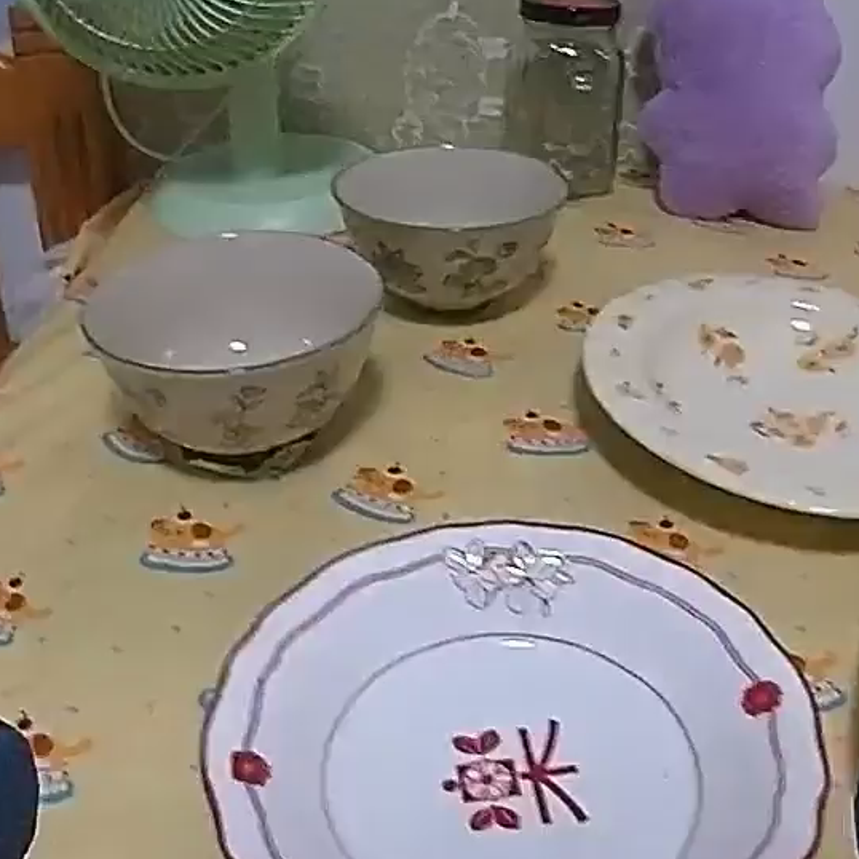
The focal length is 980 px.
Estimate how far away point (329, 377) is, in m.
0.377
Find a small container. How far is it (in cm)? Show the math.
Pixel: (570, 74)
Edge pixels: (509, 86), (622, 96)
Size in pixels = √((622 − 509)² + (96 − 86)²) = 113 px
Real size ≈ 7.8 cm
Distance from the camera = focal length × real size ÷ size in pixels = 980 × 7.8 ÷ 113 = 67.6 cm
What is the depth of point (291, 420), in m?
0.382
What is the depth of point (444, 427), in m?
0.446
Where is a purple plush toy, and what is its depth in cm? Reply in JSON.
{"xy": [748, 45], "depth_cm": 60.2}
